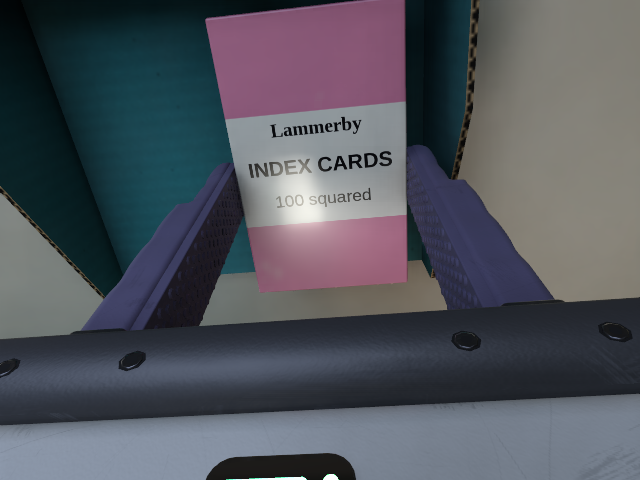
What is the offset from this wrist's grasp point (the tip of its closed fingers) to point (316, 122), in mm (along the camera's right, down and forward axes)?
(-3, -21, -23)

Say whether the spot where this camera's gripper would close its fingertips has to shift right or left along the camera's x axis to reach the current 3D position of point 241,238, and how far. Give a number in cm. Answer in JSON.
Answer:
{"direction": "left", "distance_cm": 4.9}

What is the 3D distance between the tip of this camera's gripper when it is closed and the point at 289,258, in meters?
0.044

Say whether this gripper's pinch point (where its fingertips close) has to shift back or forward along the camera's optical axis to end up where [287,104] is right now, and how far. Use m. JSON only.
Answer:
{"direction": "back", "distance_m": 0.026}

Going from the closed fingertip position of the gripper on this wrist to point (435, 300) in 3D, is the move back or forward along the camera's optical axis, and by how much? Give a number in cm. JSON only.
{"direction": "forward", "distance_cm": 7.3}

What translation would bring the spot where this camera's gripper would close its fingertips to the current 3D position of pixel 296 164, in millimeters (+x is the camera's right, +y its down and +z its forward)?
(-12, -4, -14)

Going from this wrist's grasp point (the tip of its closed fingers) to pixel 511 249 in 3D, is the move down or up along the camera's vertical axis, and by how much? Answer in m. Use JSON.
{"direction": "down", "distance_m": 0.033}

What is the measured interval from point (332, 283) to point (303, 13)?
0.409 ft

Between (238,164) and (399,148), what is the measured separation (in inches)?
2.85

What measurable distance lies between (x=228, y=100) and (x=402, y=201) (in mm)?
90

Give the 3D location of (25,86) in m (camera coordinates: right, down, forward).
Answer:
(-0.141, -0.074, 0.203)

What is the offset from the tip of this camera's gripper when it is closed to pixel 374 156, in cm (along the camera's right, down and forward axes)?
(2.3, -0.7, -1.7)

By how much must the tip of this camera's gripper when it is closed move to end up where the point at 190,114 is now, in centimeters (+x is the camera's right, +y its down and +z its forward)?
(-7.0, -3.6, 1.9)

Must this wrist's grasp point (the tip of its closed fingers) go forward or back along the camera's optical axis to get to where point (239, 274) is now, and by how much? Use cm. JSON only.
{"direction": "forward", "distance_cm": 6.9}

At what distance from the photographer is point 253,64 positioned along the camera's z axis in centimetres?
17.3

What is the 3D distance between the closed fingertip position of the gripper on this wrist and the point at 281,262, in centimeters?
4.7

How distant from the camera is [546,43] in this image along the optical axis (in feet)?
0.679

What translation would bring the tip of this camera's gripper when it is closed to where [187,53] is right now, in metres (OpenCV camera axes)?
(-0.067, -0.063, 0.005)

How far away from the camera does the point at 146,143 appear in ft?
0.766

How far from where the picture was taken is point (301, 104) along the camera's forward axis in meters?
0.180
